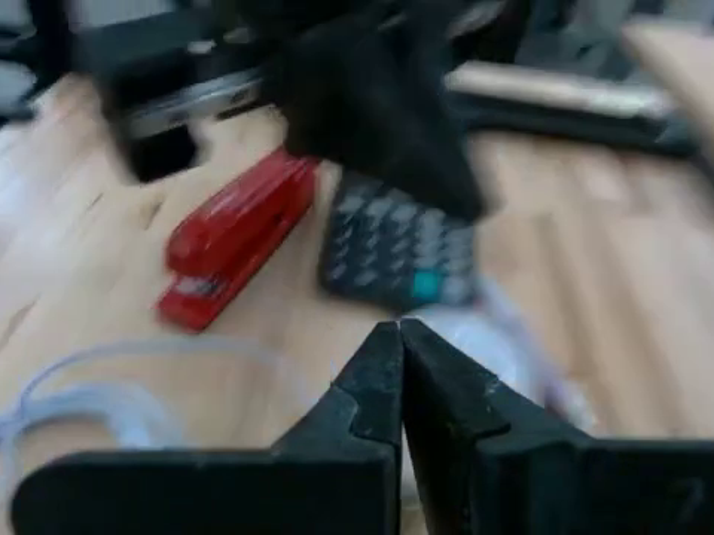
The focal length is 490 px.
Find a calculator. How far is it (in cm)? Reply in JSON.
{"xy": [399, 254], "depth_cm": 36.7}
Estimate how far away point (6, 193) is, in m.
0.399
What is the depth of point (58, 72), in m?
0.546
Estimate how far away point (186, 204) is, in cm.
41.3
